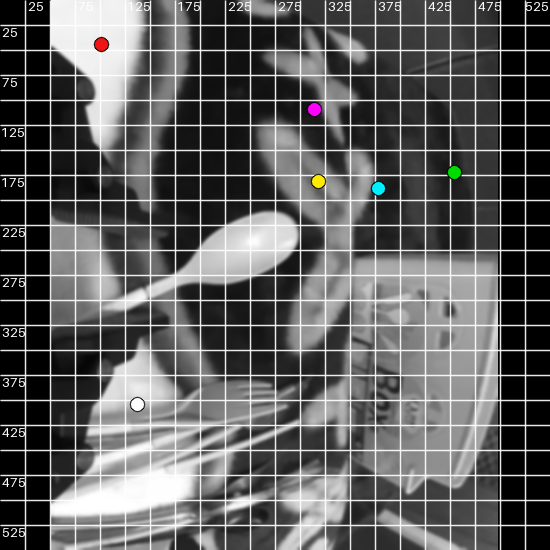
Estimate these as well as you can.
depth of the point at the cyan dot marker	23.4 cm
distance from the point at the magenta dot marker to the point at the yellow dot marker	5.2 cm
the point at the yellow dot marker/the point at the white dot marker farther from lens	the point at the yellow dot marker
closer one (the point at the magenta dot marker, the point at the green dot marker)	the point at the magenta dot marker
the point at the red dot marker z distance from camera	9.4 cm
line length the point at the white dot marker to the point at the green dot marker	43.6 cm
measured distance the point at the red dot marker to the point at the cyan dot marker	22.6 cm
